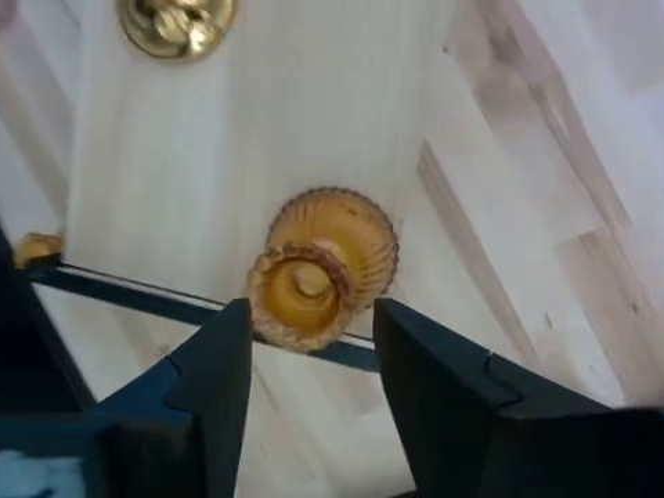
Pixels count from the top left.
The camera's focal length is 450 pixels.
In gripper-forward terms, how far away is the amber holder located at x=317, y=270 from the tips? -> about 4.8 cm
